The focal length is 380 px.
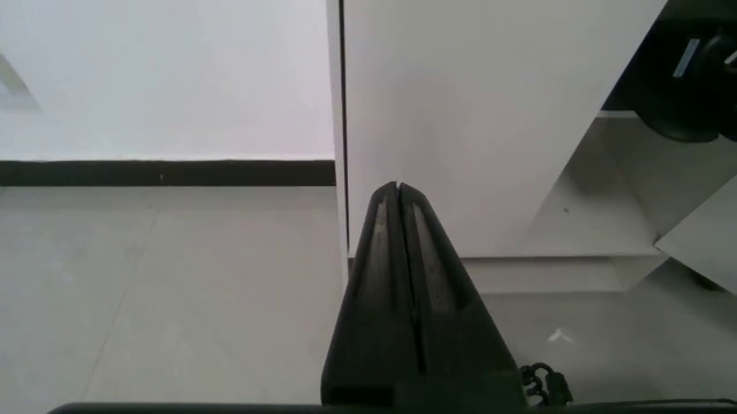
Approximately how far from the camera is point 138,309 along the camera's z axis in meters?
0.515

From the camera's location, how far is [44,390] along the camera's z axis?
45.2cm

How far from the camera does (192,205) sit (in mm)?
619

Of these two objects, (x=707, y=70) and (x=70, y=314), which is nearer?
(x=707, y=70)

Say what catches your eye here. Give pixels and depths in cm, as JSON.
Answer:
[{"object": "floor", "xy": [173, 286], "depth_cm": 53.6}]

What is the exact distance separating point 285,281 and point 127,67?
35.8cm

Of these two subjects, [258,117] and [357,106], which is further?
[258,117]

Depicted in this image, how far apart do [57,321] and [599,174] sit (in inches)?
30.17

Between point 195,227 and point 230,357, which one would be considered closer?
point 230,357

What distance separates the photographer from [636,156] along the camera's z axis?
491mm

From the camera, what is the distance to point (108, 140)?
0.575m

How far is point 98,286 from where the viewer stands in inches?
21.01

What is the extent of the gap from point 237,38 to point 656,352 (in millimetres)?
689

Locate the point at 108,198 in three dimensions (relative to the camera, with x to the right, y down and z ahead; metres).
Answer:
(-0.432, -0.022, 0.622)

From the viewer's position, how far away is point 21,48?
1.544 ft

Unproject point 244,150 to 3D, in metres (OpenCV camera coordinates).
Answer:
(-0.194, -0.097, 0.595)

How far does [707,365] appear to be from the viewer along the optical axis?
48.9 cm

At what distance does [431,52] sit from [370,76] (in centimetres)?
4.5
